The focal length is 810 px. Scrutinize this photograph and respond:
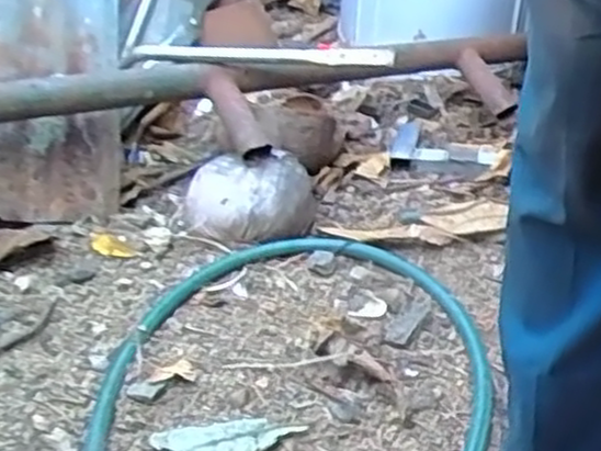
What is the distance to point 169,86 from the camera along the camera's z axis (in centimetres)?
128.5

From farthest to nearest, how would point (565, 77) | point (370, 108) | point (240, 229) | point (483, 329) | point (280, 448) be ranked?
point (370, 108) → point (240, 229) → point (483, 329) → point (280, 448) → point (565, 77)

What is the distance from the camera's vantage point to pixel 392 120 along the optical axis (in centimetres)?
156.7

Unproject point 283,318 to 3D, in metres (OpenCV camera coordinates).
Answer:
(-0.021, 0.121, 1.049)

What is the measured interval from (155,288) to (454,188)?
498 millimetres

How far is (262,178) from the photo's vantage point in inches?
47.14

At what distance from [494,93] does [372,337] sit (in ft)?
2.10

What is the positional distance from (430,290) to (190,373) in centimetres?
33.2

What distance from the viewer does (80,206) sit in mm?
1343

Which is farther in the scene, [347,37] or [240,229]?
[347,37]

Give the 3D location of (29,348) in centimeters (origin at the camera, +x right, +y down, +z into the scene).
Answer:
(-34.4, 15.6, 105.3)

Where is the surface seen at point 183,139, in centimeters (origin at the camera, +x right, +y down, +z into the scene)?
(-22.4, -16.5, 157.3)

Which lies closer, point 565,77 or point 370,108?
point 565,77

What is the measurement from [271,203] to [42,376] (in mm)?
384

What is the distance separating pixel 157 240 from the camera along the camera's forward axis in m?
1.22

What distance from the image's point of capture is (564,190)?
49.6 centimetres

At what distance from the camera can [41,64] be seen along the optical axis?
4.689 ft

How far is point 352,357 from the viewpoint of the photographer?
0.94m

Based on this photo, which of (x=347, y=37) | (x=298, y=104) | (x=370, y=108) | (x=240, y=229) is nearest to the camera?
(x=240, y=229)

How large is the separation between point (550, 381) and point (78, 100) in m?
0.99

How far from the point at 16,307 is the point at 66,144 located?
0.36 m

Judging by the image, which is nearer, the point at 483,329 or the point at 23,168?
the point at 483,329

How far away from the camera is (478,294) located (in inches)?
42.58
